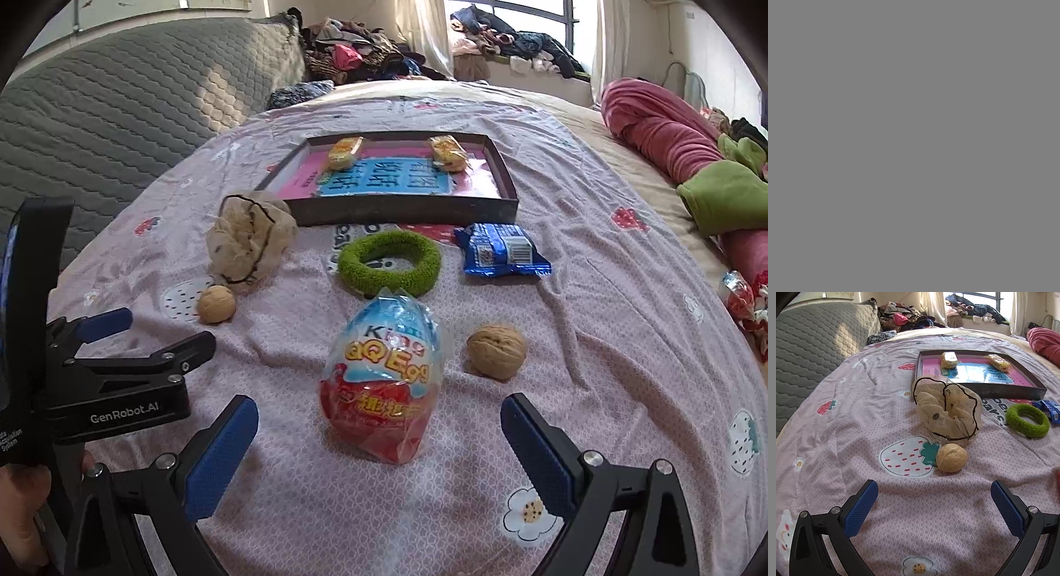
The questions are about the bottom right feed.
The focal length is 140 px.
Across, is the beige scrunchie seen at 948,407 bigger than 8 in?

No.

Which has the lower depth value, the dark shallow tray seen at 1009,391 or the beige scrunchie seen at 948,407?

The beige scrunchie.

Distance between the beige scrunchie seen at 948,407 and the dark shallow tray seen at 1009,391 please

15 cm.

